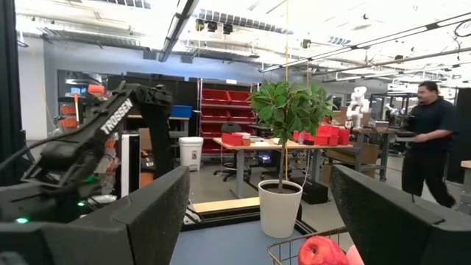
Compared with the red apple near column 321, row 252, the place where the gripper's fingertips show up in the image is higher.
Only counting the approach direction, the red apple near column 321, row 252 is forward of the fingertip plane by 8.0 in.
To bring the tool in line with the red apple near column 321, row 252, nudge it right.
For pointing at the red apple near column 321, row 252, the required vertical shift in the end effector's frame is down.
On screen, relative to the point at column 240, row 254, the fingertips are higher.
